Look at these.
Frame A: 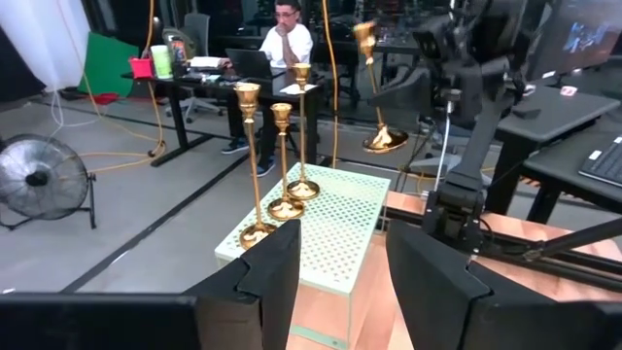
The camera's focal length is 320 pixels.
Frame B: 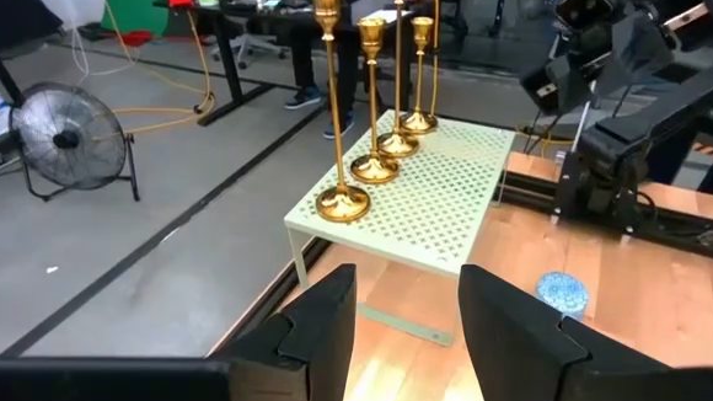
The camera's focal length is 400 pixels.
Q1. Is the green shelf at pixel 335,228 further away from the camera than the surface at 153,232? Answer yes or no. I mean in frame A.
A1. No

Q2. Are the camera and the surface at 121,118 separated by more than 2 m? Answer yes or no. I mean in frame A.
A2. Yes

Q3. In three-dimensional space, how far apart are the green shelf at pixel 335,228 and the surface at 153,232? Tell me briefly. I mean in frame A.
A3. roughly 1.87 m

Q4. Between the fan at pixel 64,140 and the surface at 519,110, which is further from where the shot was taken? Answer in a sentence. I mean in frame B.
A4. The surface at 519,110 is the farther one.

